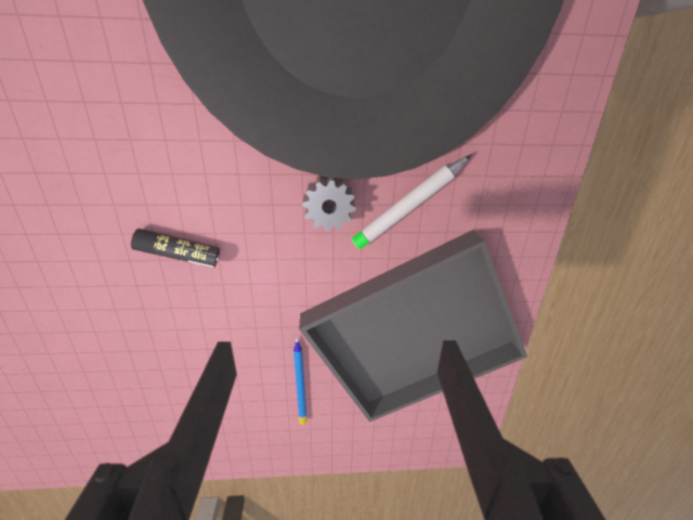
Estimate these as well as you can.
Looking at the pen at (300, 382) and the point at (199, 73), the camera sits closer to the point at (199, 73).
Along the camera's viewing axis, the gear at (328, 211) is 11 inches out.
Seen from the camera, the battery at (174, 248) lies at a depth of 11 inches.
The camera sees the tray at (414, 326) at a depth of 14 inches.
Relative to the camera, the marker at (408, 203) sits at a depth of 11 inches.
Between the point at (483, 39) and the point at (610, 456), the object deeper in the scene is the point at (610, 456).
